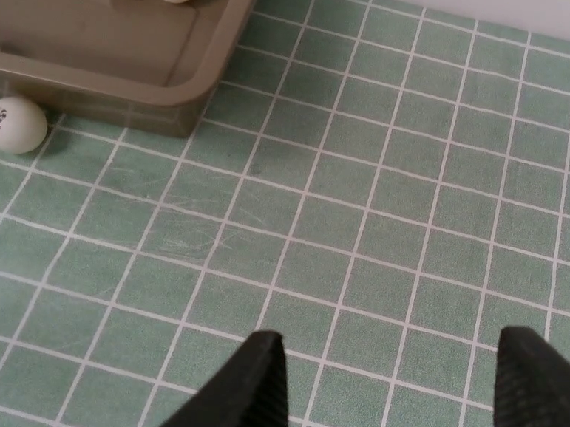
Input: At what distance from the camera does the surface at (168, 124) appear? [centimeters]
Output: 50.6 centimeters
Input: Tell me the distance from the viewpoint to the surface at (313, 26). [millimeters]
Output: 590 millimeters
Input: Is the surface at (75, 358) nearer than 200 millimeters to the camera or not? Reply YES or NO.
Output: NO
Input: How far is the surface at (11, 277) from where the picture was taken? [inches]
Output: 18.9 inches
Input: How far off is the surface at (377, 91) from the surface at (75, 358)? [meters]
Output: 0.304 meters
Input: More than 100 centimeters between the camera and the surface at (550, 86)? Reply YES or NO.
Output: NO
